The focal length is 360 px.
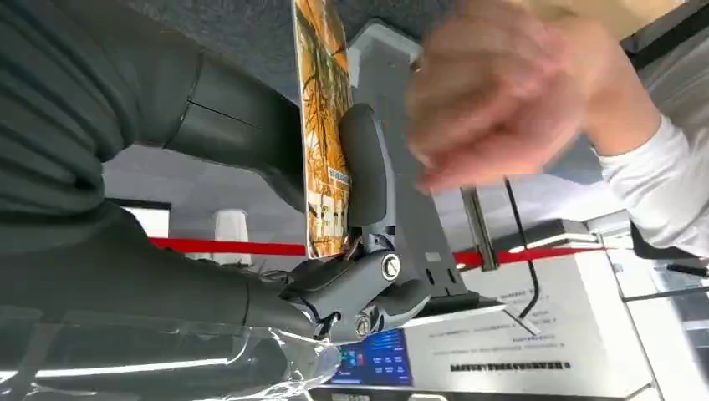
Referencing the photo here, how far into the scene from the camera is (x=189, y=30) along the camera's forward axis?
1.231 m

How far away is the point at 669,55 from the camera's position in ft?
2.081

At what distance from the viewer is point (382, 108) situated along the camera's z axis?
1.300 meters

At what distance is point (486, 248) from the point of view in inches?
55.56

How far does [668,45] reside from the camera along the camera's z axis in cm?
60.7

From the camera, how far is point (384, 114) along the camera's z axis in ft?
4.241
